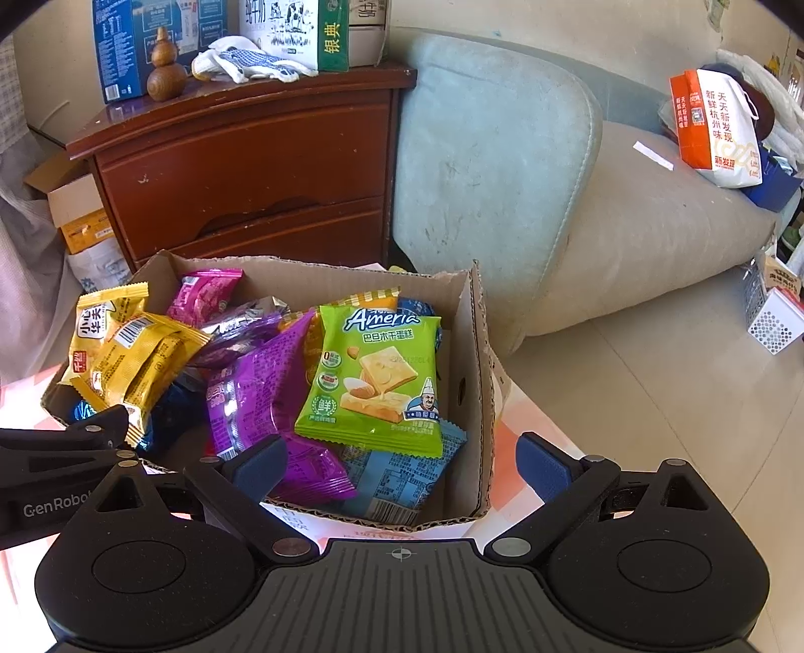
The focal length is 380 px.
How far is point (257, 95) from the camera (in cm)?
36.0
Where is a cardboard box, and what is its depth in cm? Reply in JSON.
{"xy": [459, 500], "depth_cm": 18.2}
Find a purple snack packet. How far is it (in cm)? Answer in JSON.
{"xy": [255, 400], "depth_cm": 18.9}
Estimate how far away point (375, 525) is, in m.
0.17
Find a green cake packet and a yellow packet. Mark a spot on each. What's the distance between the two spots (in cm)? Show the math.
Green cake packet: at (372, 395), depth ≈ 18.2 cm
Yellow packet: at (152, 347), depth ≈ 18.3 cm
Gap in the image plane ≈ 13.2 cm
Depth gap = 18.3 - 18.2 = 0.1 cm
Straight-line distance = √(gap in the image plane² + depth gap²) = √(13.2² + 0.1²) = 13.2 cm
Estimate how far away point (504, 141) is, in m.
0.34
